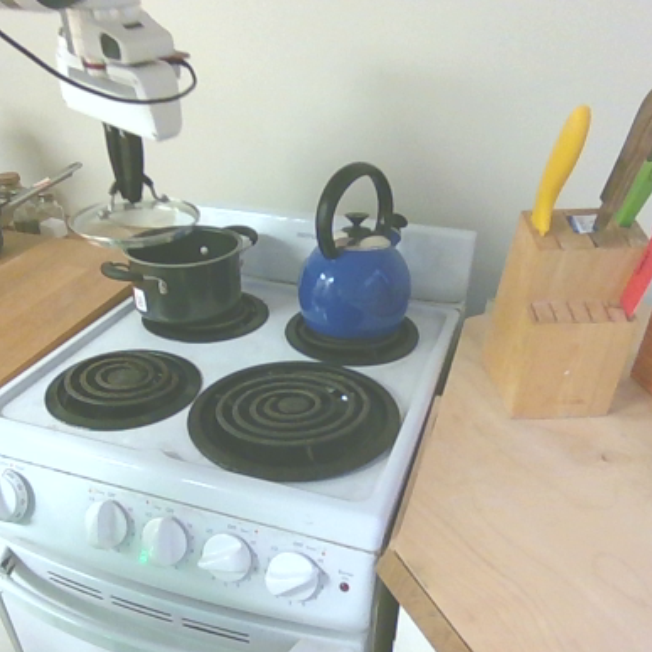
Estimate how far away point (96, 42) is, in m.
0.670
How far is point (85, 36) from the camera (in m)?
0.672
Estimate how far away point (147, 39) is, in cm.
66.0
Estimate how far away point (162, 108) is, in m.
0.692
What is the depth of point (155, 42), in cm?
66.7
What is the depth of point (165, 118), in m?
0.699
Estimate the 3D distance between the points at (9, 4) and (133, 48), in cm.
11.7
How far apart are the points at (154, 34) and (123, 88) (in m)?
0.068
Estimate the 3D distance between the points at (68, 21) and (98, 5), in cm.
4.0
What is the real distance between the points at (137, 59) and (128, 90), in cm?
4.5
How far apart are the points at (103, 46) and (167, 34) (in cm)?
6.7
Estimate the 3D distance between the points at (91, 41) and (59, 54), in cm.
11.8
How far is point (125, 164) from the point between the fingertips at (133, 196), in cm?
5.0
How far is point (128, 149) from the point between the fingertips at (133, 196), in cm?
6.8
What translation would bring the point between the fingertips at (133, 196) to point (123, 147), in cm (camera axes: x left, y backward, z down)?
-0.2, 5.8, -3.9
